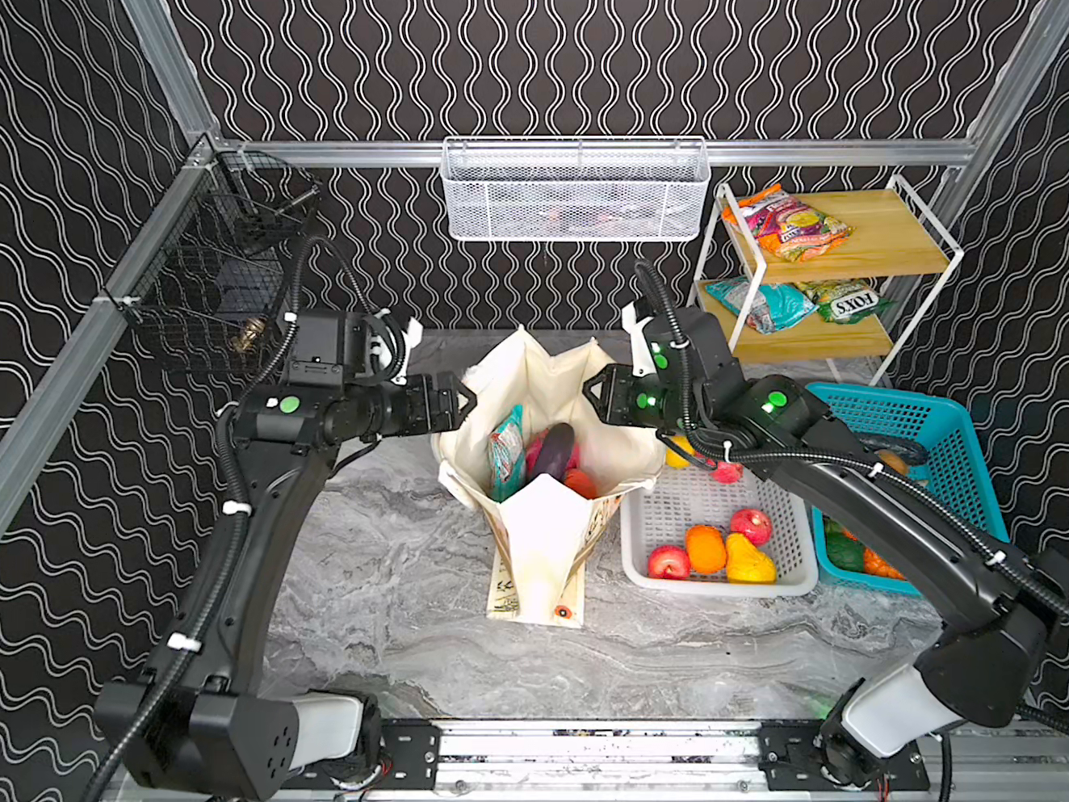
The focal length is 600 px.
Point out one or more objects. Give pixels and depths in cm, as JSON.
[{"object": "purple eggplant", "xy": [559, 440], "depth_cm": 93.2}, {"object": "pink dragon fruit", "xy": [534, 447], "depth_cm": 95.9}, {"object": "red bell pepper", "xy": [575, 477], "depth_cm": 91.2}, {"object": "teal pink snack bag", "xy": [507, 444], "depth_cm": 87.5}, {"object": "yellow pear", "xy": [746, 563], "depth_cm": 86.0}, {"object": "green white snack bag", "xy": [837, 300], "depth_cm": 101.5}]
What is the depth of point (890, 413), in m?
1.014
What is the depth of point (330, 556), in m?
0.931
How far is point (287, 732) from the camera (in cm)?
45.5
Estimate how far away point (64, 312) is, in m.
0.670
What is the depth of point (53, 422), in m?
0.620
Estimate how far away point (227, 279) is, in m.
0.925
